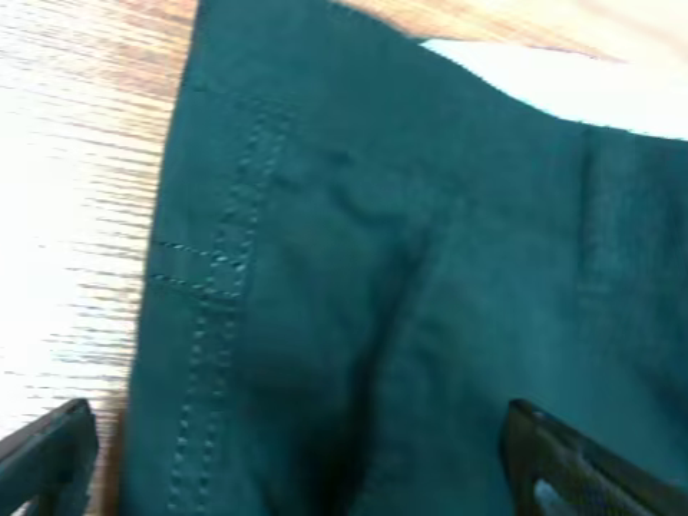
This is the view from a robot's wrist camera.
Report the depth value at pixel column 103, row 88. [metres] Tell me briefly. About 0.125 metres.
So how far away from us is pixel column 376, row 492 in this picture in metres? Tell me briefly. 0.129 metres or so.
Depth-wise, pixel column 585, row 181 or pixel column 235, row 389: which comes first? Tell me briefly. Closer: pixel column 235, row 389
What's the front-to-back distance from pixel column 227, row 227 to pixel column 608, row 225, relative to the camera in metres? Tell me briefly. Close to 0.064 metres.
